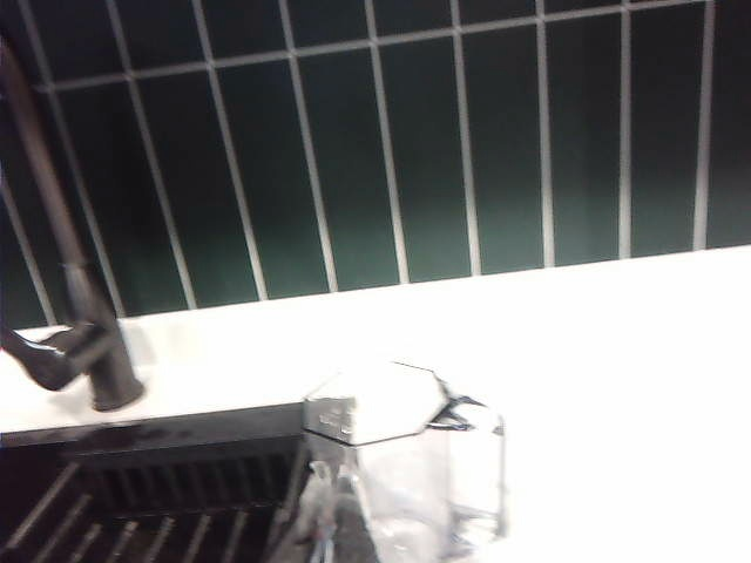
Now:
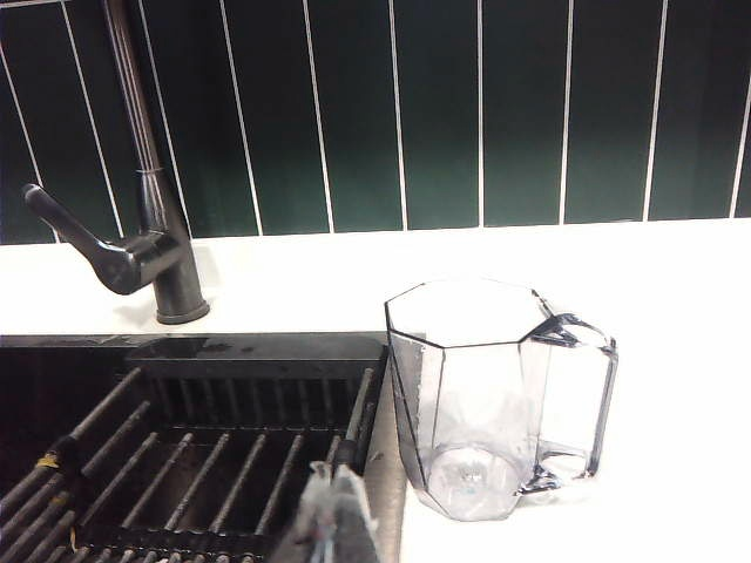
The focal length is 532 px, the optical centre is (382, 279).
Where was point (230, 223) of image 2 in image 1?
[163, 299]
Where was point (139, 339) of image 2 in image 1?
[75, 432]
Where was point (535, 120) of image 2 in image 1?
[442, 186]
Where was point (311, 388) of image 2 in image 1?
[250, 465]
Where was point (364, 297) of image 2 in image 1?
[300, 361]
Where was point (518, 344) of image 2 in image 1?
[417, 435]
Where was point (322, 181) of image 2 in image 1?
[248, 255]
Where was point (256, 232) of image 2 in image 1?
[188, 307]
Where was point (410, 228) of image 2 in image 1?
[338, 289]
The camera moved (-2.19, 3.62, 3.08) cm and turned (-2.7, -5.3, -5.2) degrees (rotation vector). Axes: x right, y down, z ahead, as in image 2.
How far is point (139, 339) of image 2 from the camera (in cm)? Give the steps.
Match in image 1: (75, 432)
Lens distortion: small
Without the rotation = (75, 432) rotated by (2.7, 5.3, 5.2) degrees = (130, 374)
Disparity in y = 374 - 339 = 35 px
Pixels from centre = 374 - 279 = 95 px
Depth = (focal length * move down - pixels from centre * move ahead) / disparity = (532 * 3.62 - 95 * 3.08) / 35 = (1925.84 - 292.6) / 35 = 1633.24 / 35 = 46.7 cm
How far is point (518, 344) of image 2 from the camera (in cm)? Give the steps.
Match in image 1: (417, 435)
Lens distortion: small
Without the rotation = (417, 435) rotated by (2.7, 5.3, 5.2) degrees = (453, 414)
Disparity in y = 414 - 344 = 70 px
Pixels from centre = 414 - 279 = 135 px
Depth = (focal length * move down - pixels from centre * move ahead) / disparity = (532 * 3.62 - 135 * 3.08) / 70 = (1925.84 - 415.8) / 70 = 1510.04 / 70 = 21.6 cm
